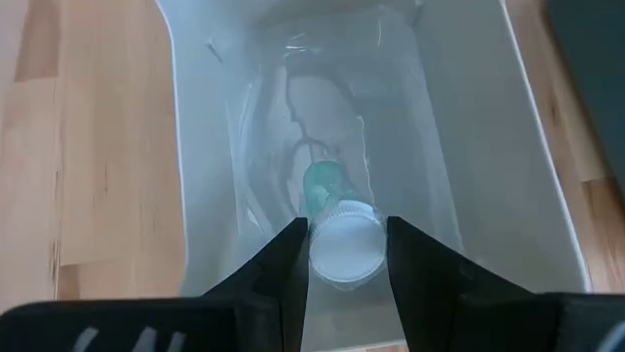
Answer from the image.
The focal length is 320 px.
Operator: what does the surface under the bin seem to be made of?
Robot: light wood
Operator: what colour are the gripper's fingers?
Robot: black
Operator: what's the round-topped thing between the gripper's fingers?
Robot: it looks like a small tube or bottle with a lid on it.
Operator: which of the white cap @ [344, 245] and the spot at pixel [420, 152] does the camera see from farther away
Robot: spot at pixel [420, 152]
